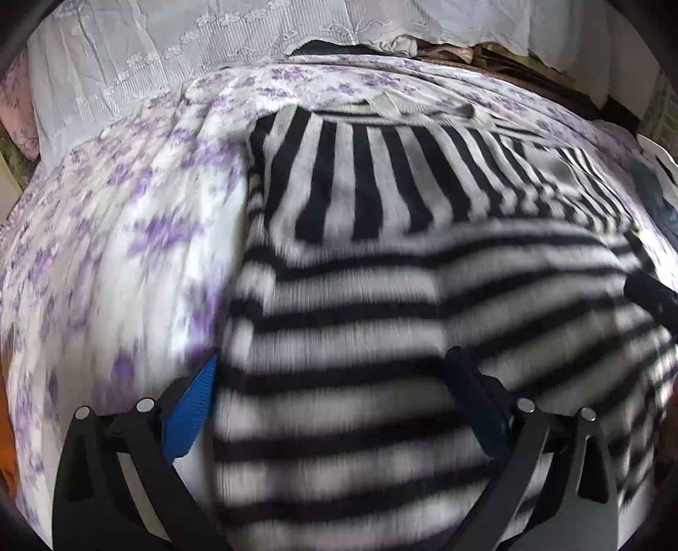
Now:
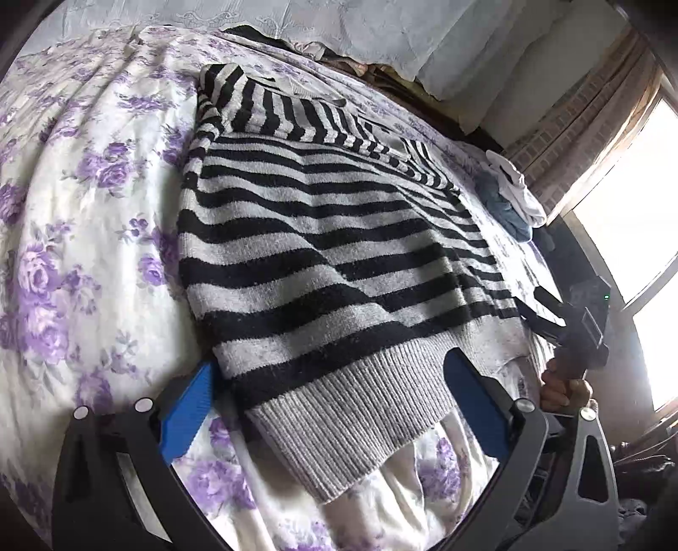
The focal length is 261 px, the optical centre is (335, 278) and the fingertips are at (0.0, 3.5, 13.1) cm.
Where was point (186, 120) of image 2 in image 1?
[221, 258]
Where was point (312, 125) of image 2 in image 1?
[443, 191]
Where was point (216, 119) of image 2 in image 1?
[263, 251]
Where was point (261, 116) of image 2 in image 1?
[346, 209]
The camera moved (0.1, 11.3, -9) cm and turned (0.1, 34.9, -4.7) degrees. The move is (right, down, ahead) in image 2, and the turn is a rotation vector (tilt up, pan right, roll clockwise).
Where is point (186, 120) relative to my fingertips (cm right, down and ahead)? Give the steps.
In image 1: (221, 258)
Lens distortion: too large to triangulate
Estimated depth ≈ 16.0 cm
Right of the camera ≈ -12.3 cm
Down from the camera ≈ -13.0 cm
From the fingertips = (right, down, depth) − fingertips = (-12.3, -13.0, 16.0) − (0.0, 3.5, 13.1) = (-12.3, -16.5, 2.9) cm
Between the fingers? no
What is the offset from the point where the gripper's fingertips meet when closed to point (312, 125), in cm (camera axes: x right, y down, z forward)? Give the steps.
In image 1: (443, 191)
Lens distortion: too large to triangulate
Estimated depth ≈ 24.7 cm
Right of the camera ≈ -2.5 cm
Down from the camera ≈ -16.5 cm
From the fingertips = (right, down, depth) − fingertips = (-2.5, -16.5, 24.7) − (0.0, 3.5, 13.1) = (-2.5, -20.0, 11.6) cm
Between the fingers? no
